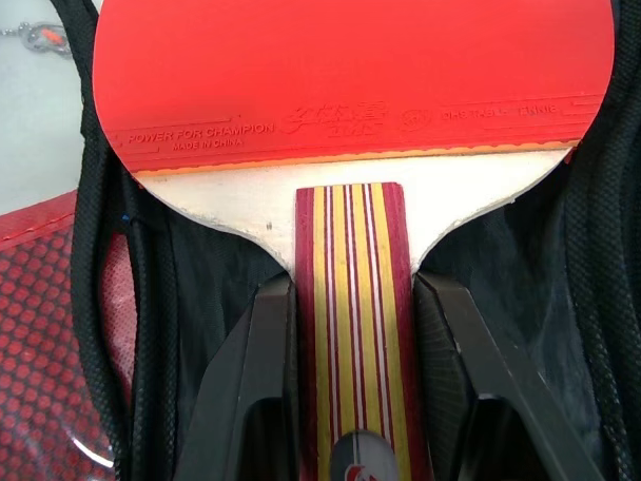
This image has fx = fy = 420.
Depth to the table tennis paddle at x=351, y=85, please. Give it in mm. Approximately 102 mm.
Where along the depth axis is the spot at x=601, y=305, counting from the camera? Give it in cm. It's 10.2 cm away.
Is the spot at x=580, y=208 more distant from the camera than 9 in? No
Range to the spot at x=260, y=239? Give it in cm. Around 9.5 cm.
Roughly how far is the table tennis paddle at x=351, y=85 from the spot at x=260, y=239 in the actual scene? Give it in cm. ~4.4 cm
